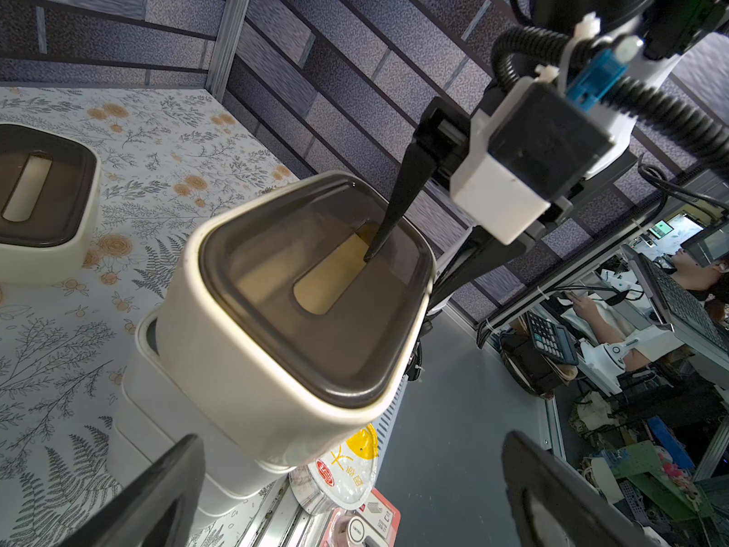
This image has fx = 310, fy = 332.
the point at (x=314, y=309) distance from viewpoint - 0.16 m.
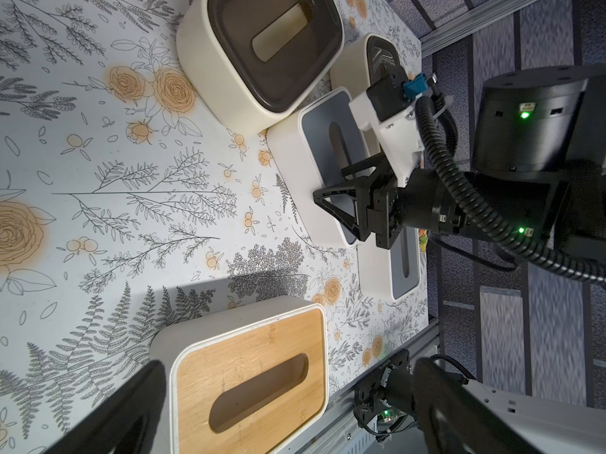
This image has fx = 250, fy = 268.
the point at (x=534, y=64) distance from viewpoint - 0.61 m.
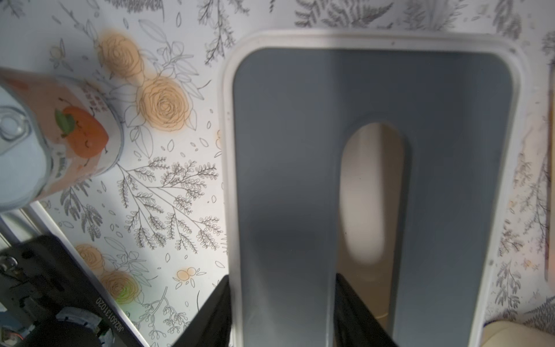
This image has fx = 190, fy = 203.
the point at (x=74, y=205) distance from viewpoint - 0.17 m.
